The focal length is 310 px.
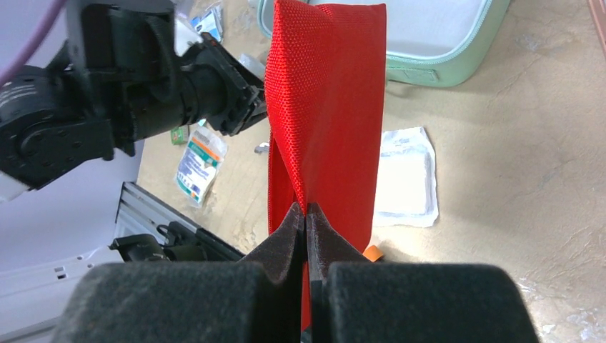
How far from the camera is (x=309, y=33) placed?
106 mm

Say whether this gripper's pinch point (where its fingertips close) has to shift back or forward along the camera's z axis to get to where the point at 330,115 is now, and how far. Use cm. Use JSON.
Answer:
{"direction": "back", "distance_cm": 2.0}

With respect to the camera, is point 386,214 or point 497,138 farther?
point 386,214

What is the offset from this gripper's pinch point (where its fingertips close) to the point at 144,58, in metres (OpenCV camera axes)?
(-0.124, -0.106, 0.085)

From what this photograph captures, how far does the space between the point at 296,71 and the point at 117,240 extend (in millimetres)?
416

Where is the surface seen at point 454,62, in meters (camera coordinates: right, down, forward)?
(0.127, -0.100, 0.268)

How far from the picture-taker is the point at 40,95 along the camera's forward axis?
0.217 meters

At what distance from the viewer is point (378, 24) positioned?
0.470 ft

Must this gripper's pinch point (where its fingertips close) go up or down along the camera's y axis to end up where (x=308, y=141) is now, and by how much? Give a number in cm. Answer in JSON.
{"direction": "up", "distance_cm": 2.8}

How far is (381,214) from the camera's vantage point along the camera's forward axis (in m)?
0.368

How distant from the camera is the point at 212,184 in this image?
21.06 inches

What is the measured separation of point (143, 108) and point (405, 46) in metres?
0.282

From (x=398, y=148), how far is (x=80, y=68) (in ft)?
1.003

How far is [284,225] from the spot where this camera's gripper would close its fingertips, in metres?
0.040

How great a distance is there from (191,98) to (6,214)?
499 millimetres

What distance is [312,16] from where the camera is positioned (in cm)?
10.7

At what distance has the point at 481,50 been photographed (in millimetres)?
290

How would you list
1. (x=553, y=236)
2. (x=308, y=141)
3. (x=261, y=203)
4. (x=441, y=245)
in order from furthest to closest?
(x=261, y=203)
(x=441, y=245)
(x=553, y=236)
(x=308, y=141)

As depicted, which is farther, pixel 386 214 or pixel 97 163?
pixel 97 163

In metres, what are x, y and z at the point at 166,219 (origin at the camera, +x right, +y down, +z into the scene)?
(-0.276, 0.082, 0.599)

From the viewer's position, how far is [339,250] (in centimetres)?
8.7

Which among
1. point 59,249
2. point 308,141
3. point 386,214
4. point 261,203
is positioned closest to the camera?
point 308,141

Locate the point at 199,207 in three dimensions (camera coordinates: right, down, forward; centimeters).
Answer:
(-19.6, 5.5, 55.2)

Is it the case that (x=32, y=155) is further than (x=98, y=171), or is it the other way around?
(x=98, y=171)

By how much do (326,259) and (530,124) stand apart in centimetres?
30.7

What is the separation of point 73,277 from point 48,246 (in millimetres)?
347

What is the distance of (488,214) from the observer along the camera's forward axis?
312 millimetres
